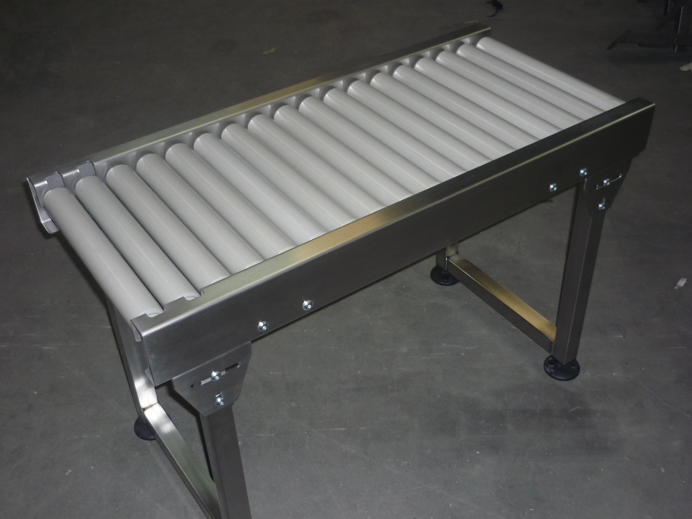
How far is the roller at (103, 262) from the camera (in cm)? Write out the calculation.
Endpoints: (50, 190), (149, 315)
Physical size ~ 24.0 cm
Apparent size = sqrt((149 - 50)**2 + (315 - 190)**2) = 159 px
Focal length ~ 760 px
Distance from the camera = focal length * physical size / apparent size = 760 * 24.0 / 159 = 114.7 cm
